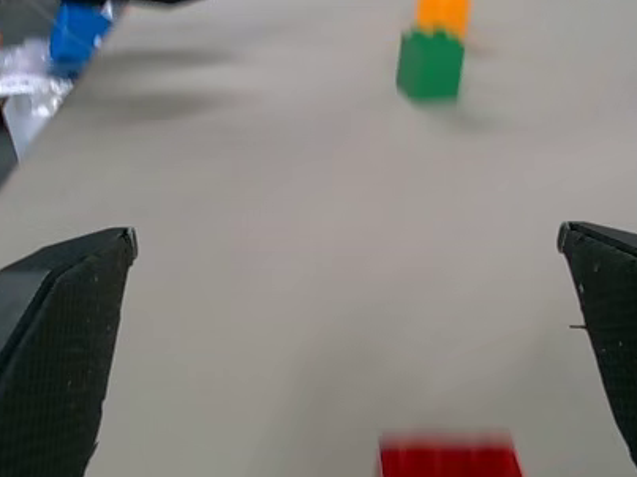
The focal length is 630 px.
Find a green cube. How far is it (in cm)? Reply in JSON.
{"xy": [432, 57], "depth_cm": 39.7}
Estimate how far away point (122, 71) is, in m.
0.43
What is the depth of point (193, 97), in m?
0.40
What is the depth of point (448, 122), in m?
0.39
